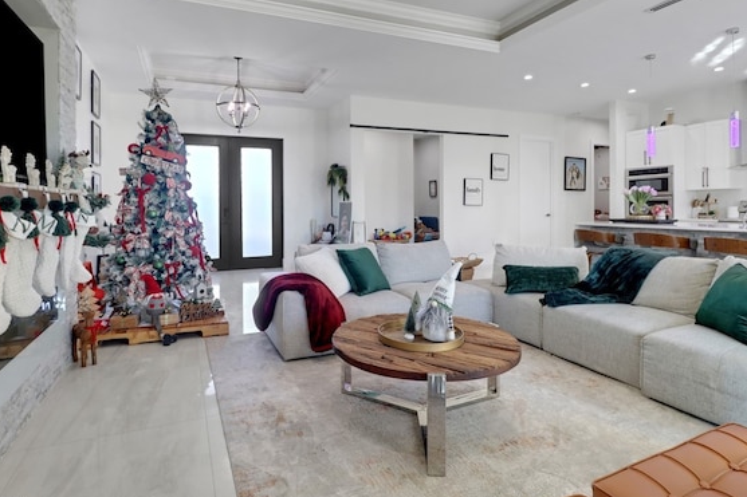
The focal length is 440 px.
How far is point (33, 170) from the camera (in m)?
2.33
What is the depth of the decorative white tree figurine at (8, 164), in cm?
198.1
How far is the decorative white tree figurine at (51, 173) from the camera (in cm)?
264.3
